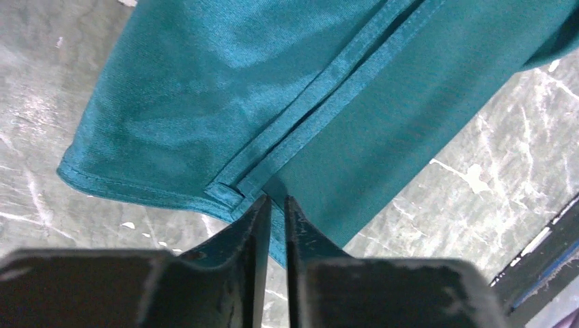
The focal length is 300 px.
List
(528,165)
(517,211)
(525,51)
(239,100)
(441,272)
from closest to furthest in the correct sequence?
1. (441,272)
2. (239,100)
3. (525,51)
4. (528,165)
5. (517,211)

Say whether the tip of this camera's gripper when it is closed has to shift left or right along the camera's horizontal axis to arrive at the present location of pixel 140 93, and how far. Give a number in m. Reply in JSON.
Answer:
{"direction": "left", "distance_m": 0.049}

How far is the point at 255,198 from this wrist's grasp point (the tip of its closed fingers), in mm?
11

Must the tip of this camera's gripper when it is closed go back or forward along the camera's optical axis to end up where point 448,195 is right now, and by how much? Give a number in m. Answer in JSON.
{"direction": "forward", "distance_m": 0.060}

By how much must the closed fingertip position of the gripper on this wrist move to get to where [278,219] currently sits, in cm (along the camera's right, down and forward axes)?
(0.1, 1.1, 0.6)

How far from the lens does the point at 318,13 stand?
123 millimetres

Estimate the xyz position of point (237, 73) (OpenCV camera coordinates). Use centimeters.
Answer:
(-2.2, -3.9, 12.3)

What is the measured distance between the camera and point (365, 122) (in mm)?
148

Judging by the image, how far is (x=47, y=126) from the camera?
0.121 m

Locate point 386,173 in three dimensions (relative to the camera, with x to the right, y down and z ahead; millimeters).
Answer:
(53, 4, 159)

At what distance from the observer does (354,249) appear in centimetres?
20.9

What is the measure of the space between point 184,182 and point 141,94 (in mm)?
43

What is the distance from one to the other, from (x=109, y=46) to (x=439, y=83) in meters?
0.150

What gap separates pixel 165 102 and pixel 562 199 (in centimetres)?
32.2

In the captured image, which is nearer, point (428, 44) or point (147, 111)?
point (147, 111)

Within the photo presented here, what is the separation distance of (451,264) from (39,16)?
0.144m

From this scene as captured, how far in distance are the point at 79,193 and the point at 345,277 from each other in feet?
0.487

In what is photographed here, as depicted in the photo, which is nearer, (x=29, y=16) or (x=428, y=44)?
(x=29, y=16)

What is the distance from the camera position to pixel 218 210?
15.2 cm

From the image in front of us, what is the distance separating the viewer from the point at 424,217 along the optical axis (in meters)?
0.214

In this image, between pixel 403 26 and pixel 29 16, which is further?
pixel 403 26

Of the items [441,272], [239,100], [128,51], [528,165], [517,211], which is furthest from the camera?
[517,211]

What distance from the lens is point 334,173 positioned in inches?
6.04

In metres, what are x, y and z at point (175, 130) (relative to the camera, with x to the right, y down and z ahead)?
(-0.047, -0.015, 0.122)

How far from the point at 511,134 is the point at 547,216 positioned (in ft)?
0.393

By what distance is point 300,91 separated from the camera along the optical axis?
0.136 metres

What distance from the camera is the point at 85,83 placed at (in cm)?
11.7
